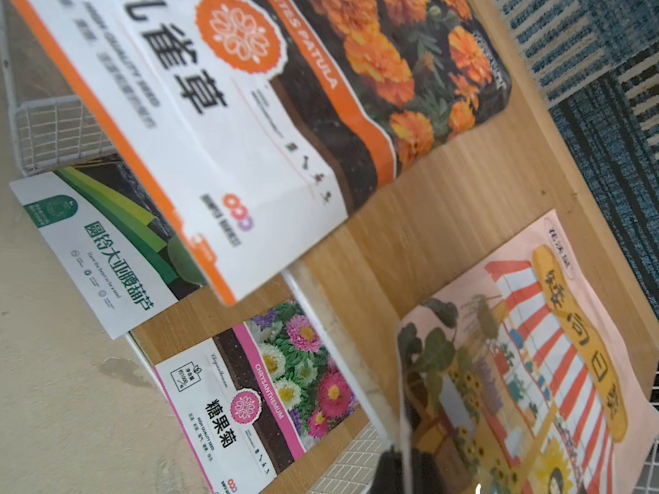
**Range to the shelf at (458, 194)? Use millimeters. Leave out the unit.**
150

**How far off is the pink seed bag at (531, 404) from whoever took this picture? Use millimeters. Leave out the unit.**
131

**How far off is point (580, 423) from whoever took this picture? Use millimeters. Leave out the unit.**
139

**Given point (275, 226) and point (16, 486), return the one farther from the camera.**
point (16, 486)

